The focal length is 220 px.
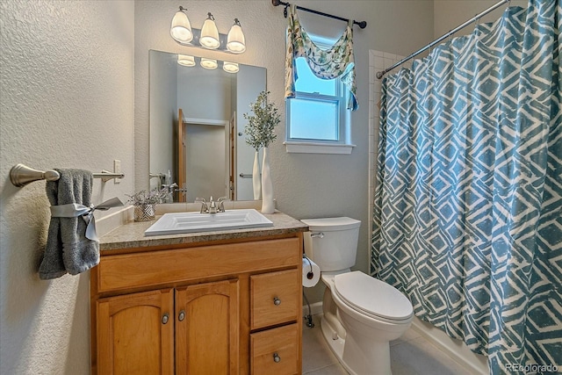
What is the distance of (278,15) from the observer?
1703 millimetres

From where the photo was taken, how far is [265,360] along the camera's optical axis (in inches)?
44.4

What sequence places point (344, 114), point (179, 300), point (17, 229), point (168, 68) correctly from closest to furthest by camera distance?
point (17, 229)
point (179, 300)
point (168, 68)
point (344, 114)

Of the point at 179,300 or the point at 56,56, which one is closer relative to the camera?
the point at 56,56

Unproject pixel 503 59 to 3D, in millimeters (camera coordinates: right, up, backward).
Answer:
(1106, 637, -1113)

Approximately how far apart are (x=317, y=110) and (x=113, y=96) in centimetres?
142

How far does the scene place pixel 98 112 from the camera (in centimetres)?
95

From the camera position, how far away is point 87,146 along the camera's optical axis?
87 centimetres

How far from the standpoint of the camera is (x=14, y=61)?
52cm

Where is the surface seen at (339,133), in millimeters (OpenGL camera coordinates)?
(513, 470, -1968)

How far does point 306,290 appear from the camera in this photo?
72.9 inches

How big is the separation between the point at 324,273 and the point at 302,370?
582mm

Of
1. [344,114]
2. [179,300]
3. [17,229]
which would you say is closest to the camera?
[17,229]

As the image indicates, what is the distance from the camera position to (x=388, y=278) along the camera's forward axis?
6.08 ft

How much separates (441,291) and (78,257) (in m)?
1.86

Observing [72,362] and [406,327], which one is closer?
[72,362]

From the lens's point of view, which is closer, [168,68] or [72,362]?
[72,362]

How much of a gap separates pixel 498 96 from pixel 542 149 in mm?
340

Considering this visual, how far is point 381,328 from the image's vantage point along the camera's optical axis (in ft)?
3.72

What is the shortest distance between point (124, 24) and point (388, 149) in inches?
77.0

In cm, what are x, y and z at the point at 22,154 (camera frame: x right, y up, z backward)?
(-64, 8, -55)

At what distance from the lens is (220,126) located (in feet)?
5.22

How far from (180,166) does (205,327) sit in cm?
100
